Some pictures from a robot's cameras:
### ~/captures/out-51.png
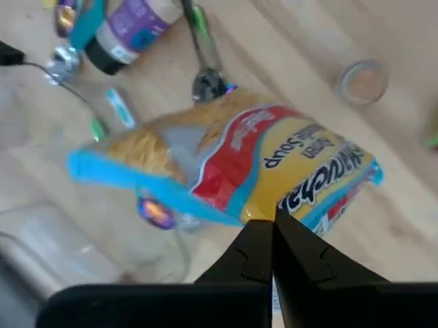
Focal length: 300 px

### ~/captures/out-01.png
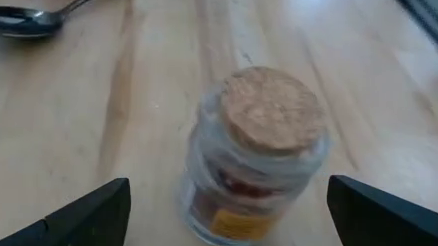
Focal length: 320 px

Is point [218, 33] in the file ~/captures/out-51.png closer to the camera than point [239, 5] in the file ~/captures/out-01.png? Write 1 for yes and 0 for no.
0
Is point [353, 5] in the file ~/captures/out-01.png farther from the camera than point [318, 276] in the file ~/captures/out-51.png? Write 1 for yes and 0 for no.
1
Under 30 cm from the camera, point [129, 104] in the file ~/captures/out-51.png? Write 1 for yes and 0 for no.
0
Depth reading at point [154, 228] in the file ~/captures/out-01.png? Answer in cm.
11.6 cm
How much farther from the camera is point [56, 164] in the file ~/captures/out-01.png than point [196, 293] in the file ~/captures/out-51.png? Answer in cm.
9.0 cm
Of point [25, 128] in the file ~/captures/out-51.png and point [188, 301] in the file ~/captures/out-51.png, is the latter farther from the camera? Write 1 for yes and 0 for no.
0
